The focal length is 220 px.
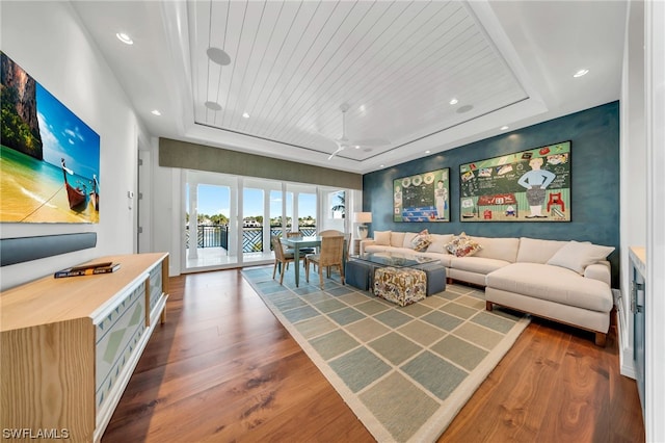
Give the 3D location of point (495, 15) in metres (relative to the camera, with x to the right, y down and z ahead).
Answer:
(1.26, -1.60, 1.70)

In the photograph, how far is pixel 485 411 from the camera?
1.26m

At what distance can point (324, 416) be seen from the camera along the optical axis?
123cm

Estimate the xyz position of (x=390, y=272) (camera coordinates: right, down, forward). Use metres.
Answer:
(0.76, 0.67, 2.88)

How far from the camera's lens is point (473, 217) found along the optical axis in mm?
4203

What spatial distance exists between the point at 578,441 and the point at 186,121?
16.5ft

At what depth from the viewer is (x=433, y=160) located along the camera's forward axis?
16.1 ft

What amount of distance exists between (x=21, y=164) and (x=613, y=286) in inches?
218

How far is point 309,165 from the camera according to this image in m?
5.76

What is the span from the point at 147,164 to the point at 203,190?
118 cm

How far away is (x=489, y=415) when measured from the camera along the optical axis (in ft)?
4.04

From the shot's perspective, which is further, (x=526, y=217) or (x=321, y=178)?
(x=321, y=178)

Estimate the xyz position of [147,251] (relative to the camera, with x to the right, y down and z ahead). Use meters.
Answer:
(-3.15, 0.50, 3.73)

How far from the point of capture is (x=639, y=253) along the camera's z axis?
4.27ft

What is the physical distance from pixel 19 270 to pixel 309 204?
206 inches

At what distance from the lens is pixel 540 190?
134 inches

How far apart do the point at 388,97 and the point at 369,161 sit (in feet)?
9.54

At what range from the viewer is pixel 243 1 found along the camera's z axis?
171 centimetres

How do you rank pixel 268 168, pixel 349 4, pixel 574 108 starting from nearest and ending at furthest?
pixel 349 4, pixel 574 108, pixel 268 168

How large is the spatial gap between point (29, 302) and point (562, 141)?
536cm

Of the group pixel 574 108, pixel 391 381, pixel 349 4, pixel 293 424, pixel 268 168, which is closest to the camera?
pixel 293 424

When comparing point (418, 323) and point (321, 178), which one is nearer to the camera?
point (418, 323)

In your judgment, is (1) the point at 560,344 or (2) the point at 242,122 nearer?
(1) the point at 560,344
